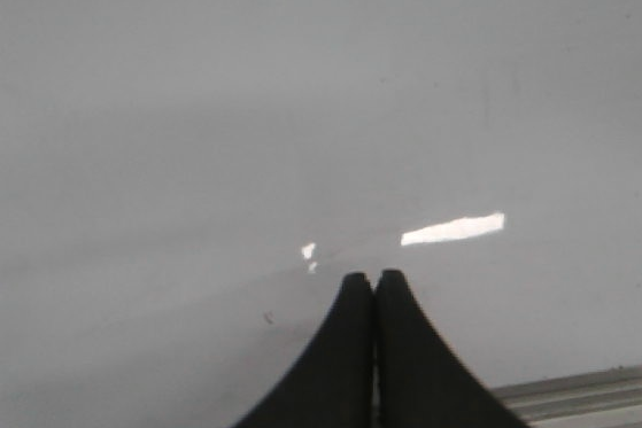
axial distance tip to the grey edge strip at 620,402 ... 1.3 cm
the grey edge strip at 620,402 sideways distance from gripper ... right: 6.2 cm
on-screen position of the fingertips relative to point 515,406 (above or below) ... above
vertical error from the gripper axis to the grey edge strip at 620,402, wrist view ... down: 3.6 cm
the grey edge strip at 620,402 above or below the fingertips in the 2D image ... below
